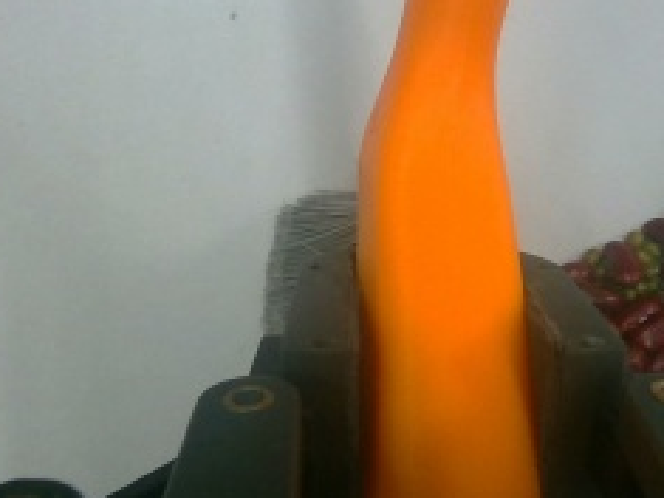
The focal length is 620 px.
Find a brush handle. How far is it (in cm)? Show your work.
Position in the image: (439, 256)
Endpoints: (363, 311), (524, 311)
Size in pixels = 524 - 363 = 161 px
Real size ≈ 2.3 cm
Distance from the camera = focal length * real size / size in pixels = 620 * 2.3 / 161 = 8.9 cm
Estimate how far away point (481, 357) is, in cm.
8.5
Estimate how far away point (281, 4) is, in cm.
17.0
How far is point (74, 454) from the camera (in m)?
0.135
